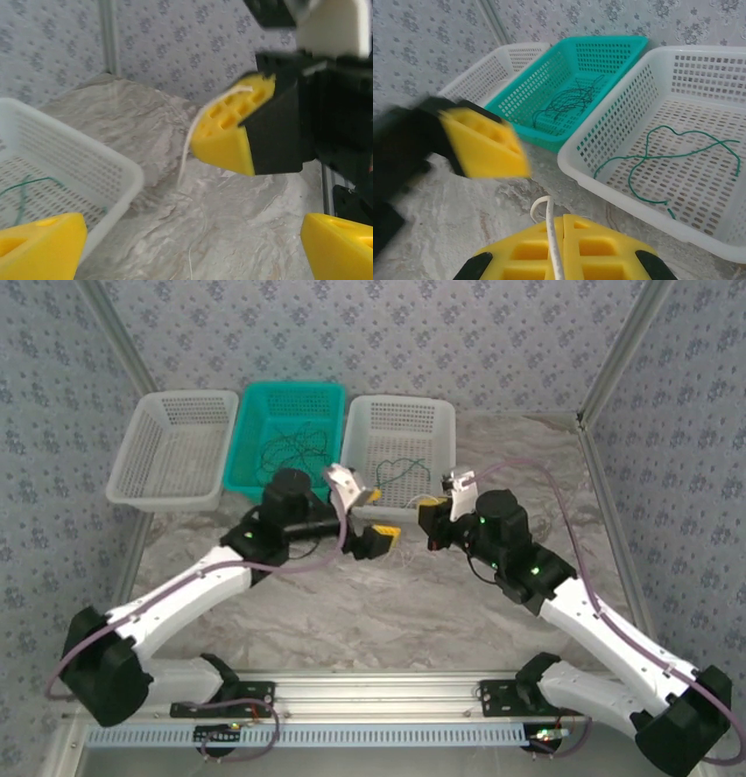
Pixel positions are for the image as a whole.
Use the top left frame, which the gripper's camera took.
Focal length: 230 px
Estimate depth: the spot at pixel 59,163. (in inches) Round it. 16 inches.
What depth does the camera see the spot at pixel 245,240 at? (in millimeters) 385 millimeters.
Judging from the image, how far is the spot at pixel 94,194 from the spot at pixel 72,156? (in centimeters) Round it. 7 centimeters.
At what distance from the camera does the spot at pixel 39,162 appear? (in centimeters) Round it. 44 centimeters.
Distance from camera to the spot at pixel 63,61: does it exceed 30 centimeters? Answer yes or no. Yes.
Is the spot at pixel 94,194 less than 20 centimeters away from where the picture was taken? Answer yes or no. No.
